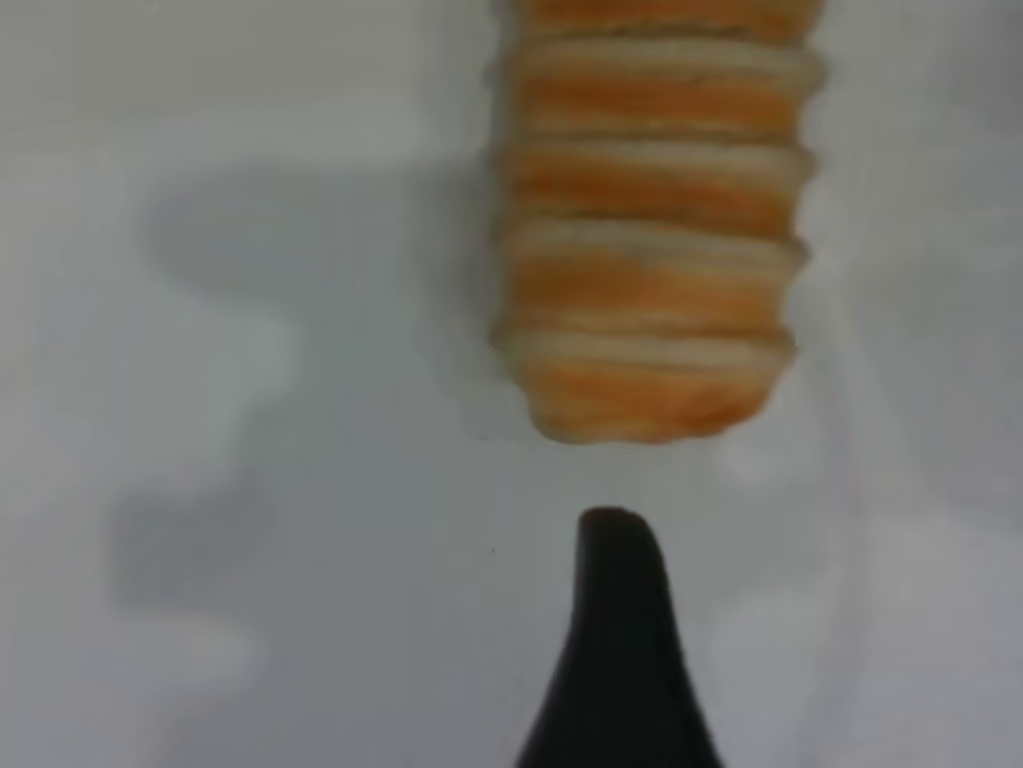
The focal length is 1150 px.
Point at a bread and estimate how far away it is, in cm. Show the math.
Location: (662, 70)
Endpoints: (501, 148), (811, 156)
Size in pixels = sqrt((811 - 501)^2 + (156 - 148)^2) = 310 px
Real size ≈ 6.3 cm
Depth = focal length * real size / size in pixels = 1150 * 6.3 / 310 = 23.4 cm
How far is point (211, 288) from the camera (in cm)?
25.9
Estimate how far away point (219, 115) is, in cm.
25.9
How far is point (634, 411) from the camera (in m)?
0.229
